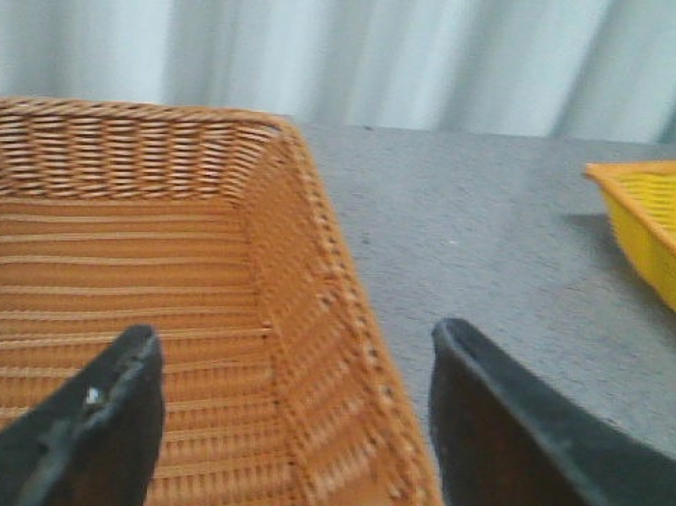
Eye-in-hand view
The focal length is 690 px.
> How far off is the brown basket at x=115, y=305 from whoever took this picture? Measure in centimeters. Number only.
37.7
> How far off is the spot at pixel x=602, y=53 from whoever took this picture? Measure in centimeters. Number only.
70.7
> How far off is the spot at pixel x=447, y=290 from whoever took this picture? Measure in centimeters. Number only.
47.7
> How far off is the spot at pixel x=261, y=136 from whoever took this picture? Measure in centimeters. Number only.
47.4
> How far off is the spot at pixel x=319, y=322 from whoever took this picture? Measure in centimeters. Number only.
35.3
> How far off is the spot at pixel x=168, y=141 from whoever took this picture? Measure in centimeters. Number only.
45.7
